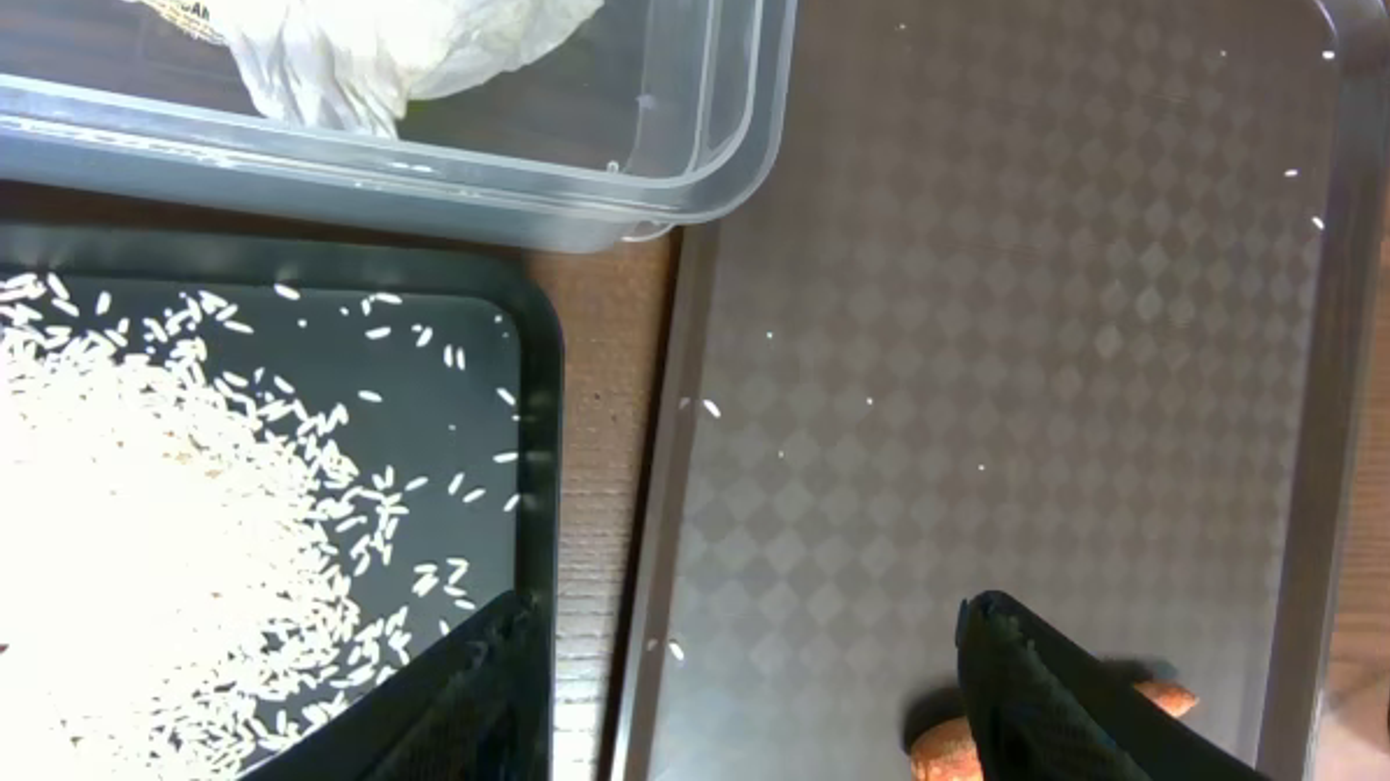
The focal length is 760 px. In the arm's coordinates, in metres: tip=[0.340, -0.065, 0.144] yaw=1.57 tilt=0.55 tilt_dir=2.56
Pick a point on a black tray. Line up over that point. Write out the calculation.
Black tray: pixel (442, 424)
Where the gripper would land: (593, 466)
Error right in the image: about -0.045 m
Error up in the image: about 0.014 m
Image right, in the arm's axes = (cos(yaw), sin(yaw)) = (cos(1.57), sin(1.57)) = (0.001, 1.000)
Image up, in the arm's axes = (-sin(yaw), cos(yaw)) = (-1.000, 0.001)
Move = error right * image right + error up * image up = -0.045 * (0.001, 1.000) + 0.014 * (-1.000, 0.001) = (-0.014, -0.045) m
New position = tip + move = (0.340, -0.065) + (-0.014, -0.045) = (0.326, -0.110) m
Length of the move = sqrt((-0.014)^2 + (-0.045)^2) = 0.047 m
Lined up before moving (within 0.02 m)? 0.047 >= 0.02, so no
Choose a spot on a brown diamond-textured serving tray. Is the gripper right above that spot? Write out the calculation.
Brown diamond-textured serving tray: pixel (1014, 354)
Where the gripper would land: (593, 466)
Error right in the image: about 0.155 m
Error up in the image: about 0.037 m
Image right, in the arm's axes = (cos(yaw), sin(yaw)) = (cos(1.57), sin(1.57)) = (0.001, 1.000)
Image up, in the arm's axes = (-sin(yaw), cos(yaw)) = (-1.000, 0.001)
Move = error right * image right + error up * image up = 0.155 * (0.001, 1.000) + 0.037 * (-1.000, 0.001) = (-0.037, 0.155) m
New position = tip + move = (0.340, -0.065) + (-0.037, 0.155) = (0.303, 0.090) m
Length of the move = sqrt((-0.037)^2 + 0.155^2) = 0.159 m
Lined up (within 0.02 m)? 0.159 >= 0.02, so no
